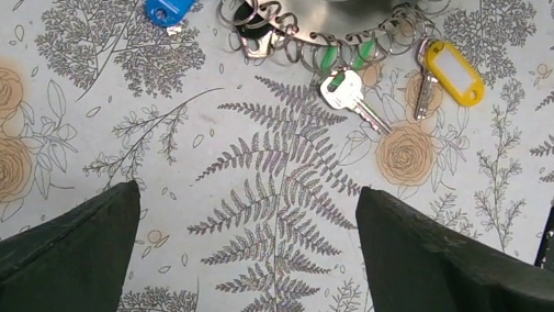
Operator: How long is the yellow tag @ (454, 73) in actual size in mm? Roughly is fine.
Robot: Around 51 mm.
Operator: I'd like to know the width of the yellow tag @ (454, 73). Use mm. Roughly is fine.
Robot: Around 23 mm.
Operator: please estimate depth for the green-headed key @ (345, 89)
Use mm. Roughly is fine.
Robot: Around 275 mm.
